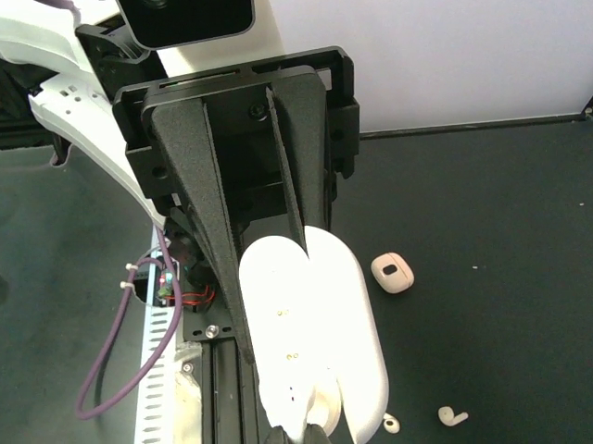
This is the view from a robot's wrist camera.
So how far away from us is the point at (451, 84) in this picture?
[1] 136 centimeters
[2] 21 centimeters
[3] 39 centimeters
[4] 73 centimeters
[4] 73 centimeters
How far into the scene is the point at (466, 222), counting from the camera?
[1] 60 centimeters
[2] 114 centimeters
[1] 60 centimeters
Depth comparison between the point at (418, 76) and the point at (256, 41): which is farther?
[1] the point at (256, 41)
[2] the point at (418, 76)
[2] the point at (418, 76)
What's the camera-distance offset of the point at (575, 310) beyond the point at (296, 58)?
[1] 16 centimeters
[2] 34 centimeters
[2] 34 centimeters
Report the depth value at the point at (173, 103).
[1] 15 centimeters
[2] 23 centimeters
[1] 15 centimeters
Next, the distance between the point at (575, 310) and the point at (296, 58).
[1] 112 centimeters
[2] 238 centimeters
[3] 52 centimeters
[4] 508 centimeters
[3] 52 centimeters
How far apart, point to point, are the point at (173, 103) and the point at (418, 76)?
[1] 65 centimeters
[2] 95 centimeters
[1] 65 centimeters
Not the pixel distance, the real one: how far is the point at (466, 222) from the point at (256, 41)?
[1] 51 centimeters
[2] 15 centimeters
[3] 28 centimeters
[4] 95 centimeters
[1] 51 centimeters
